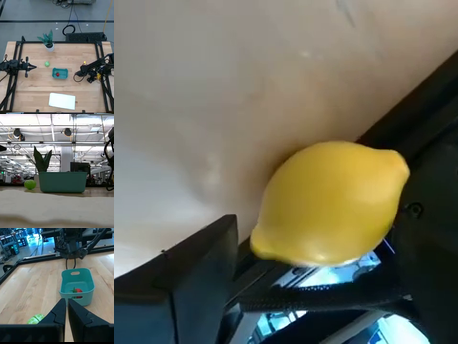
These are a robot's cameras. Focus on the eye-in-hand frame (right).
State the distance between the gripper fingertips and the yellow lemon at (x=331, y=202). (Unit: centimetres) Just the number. 1.0
